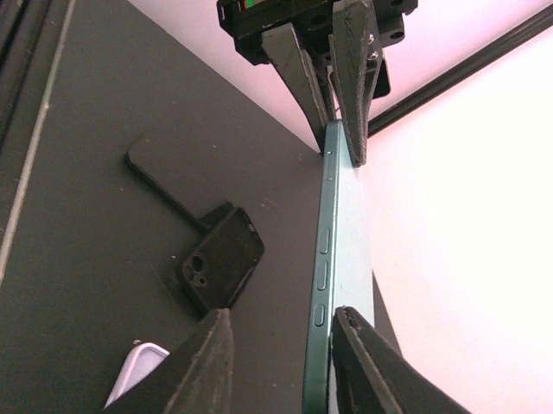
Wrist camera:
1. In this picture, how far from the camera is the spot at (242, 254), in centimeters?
41.6
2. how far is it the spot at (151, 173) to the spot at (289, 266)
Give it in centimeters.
24.6
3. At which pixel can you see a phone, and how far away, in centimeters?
(333, 250), 11.8 cm
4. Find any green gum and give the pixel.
no green gum visible
